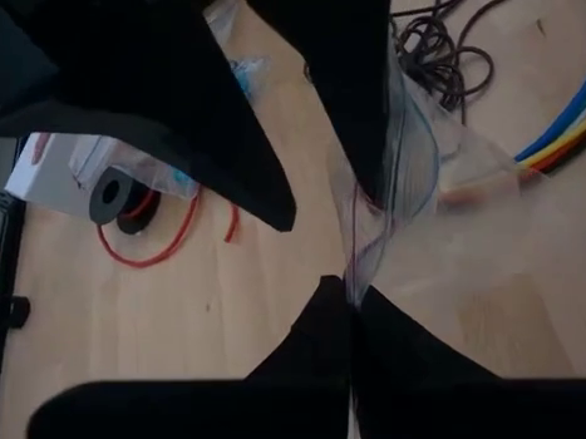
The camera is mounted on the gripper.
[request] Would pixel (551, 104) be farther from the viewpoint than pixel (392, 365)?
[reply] yes
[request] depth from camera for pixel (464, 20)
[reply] approximately 11.0 inches
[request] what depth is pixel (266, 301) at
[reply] approximately 11.9 inches
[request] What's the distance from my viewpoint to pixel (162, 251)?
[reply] approximately 15.4 inches
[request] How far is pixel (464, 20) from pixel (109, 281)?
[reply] approximately 15.6 inches
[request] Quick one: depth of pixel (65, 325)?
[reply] approximately 17.6 inches
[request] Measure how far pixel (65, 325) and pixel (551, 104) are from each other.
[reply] approximately 19.1 inches
